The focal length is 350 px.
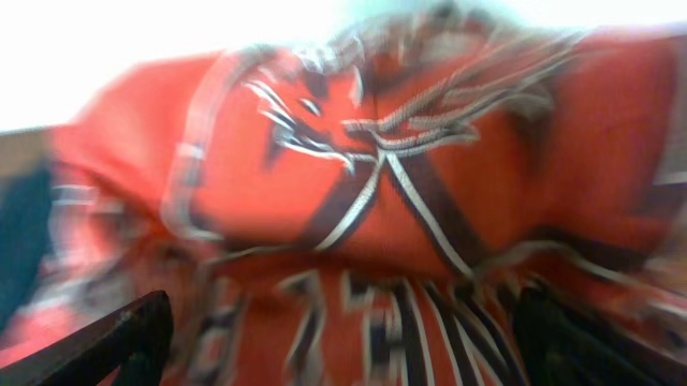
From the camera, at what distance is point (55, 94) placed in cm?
23.6

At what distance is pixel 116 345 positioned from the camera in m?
0.07

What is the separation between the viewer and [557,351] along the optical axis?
3.07 inches

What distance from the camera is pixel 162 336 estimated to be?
0.09 meters

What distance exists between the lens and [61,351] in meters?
0.06

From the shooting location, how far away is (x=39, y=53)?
8.10 inches

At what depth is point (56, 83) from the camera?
0.23m

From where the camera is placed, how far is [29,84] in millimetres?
224
